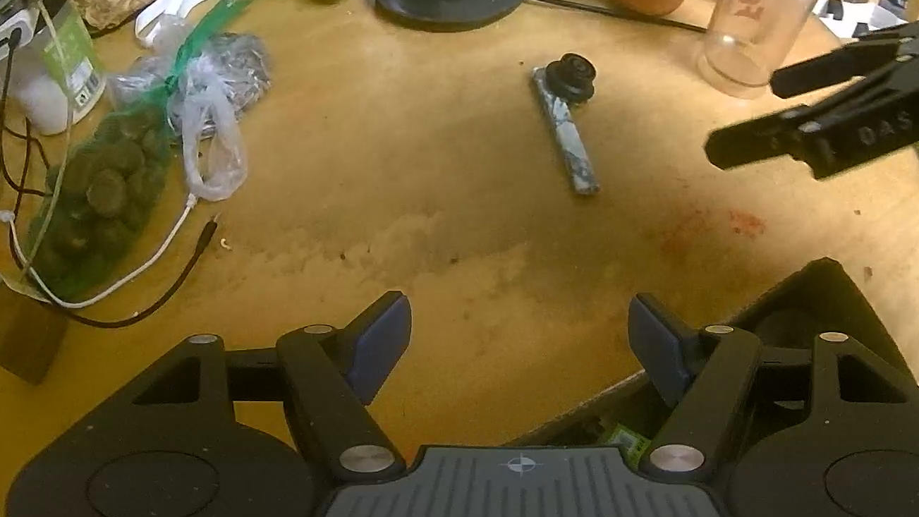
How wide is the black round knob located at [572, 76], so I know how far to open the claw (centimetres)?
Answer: Roughly 4.0 cm.
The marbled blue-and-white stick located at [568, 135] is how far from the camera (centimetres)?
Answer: Roughly 36.9 cm.
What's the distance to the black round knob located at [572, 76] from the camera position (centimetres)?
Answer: Roughly 38.5 cm.
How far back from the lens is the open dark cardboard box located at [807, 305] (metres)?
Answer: Roughly 0.262 m.
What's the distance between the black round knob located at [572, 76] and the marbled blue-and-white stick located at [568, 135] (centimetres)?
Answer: Roughly 4.9 cm.
